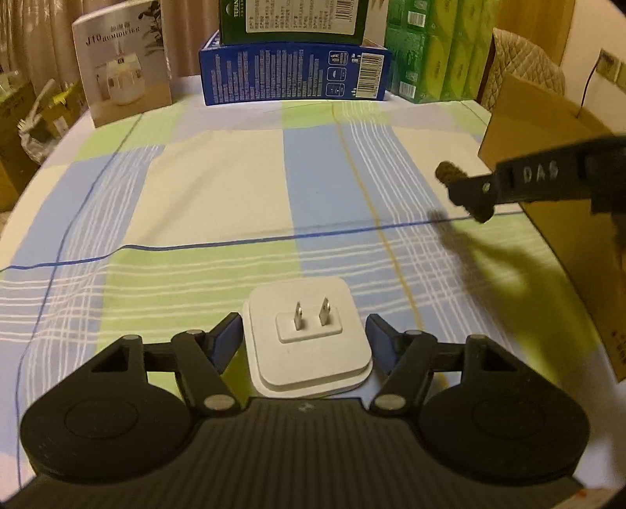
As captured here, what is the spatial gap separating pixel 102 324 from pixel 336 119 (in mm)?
343

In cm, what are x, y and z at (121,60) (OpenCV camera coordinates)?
(-25.8, -26.4, 28.5)

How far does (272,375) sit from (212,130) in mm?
301

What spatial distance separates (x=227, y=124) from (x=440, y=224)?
270 mm

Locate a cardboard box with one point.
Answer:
(574, 241)

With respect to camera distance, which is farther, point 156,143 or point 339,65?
point 339,65

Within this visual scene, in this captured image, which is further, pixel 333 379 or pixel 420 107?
pixel 420 107

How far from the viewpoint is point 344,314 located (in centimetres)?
14.1

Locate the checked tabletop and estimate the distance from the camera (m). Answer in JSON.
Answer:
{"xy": [219, 188], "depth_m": 0.252}

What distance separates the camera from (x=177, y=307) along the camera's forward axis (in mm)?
175

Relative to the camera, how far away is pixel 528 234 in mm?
241

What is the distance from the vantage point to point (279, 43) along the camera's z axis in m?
0.323

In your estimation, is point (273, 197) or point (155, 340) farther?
point (273, 197)

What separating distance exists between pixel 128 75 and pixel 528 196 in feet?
1.538

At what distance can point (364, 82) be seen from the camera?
386mm

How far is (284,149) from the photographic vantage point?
0.980 feet

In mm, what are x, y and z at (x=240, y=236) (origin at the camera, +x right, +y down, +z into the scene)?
(-49, -9, 217)

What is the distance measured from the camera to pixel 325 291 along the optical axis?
15.1 centimetres

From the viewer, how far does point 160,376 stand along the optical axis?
14.0cm

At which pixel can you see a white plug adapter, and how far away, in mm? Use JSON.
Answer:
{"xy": [309, 340], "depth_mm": 131}
